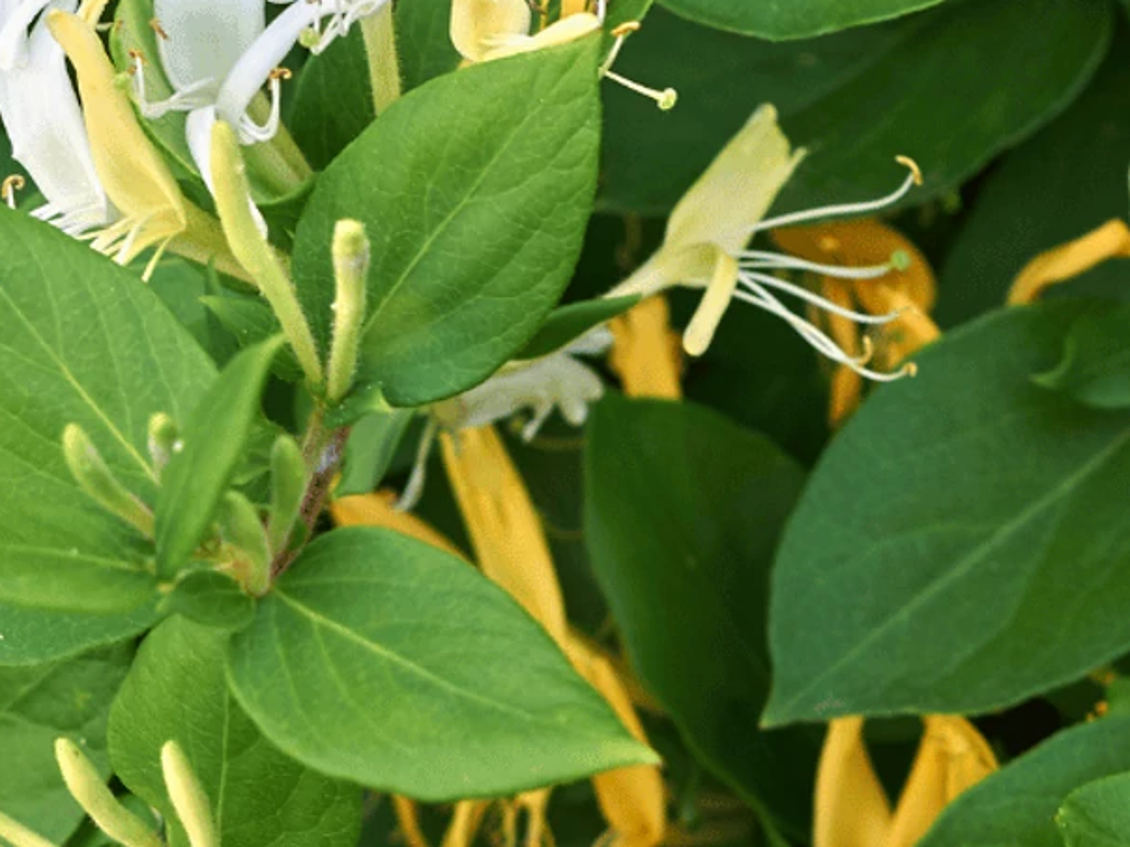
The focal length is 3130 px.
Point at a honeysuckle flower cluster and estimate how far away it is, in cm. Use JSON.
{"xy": [199, 14], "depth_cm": 20.7}
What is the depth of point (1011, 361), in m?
0.27
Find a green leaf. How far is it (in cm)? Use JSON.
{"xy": [870, 86], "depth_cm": 29.0}
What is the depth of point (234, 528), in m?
0.20
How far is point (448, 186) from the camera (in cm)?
19.9
